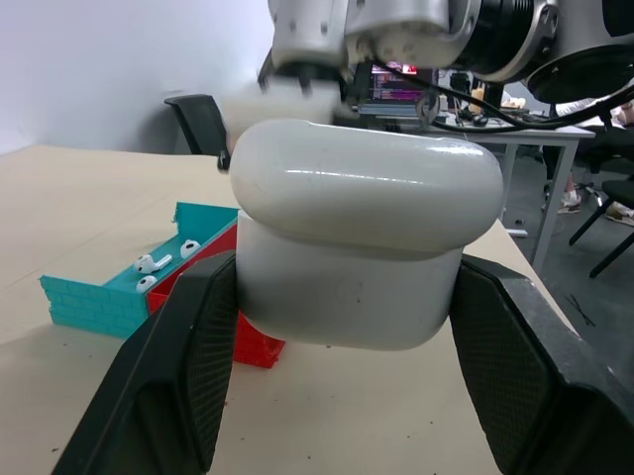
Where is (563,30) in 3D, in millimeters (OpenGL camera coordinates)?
(158, 134, -246)

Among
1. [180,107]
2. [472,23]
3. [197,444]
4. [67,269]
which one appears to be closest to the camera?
[197,444]

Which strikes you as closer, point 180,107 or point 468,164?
point 468,164

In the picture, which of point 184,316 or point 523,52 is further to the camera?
point 523,52

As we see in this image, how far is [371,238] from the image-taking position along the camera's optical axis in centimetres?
7.6

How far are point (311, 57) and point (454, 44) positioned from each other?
3.67 inches

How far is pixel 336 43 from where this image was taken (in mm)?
227

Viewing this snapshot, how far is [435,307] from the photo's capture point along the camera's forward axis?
0.284ft

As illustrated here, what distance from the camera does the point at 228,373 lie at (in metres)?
0.08

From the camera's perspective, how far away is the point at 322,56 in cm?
22.6

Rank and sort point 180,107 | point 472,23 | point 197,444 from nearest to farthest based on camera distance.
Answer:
point 197,444, point 472,23, point 180,107

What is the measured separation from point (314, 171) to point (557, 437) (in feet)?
0.19

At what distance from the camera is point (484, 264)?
85 mm

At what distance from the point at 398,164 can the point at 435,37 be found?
20.4 centimetres

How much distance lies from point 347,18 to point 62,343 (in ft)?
0.86

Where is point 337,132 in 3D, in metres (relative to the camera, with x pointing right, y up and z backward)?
(0.004, 0.021, -0.077)

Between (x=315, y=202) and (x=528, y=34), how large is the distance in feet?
0.83

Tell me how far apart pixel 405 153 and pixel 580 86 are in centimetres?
26.6

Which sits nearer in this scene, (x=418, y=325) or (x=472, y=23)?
(x=418, y=325)

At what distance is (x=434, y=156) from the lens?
0.245 feet

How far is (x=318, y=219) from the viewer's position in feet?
0.24

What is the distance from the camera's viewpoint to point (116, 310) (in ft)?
0.79

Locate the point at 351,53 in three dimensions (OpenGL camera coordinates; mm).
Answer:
(22, 114, -239)
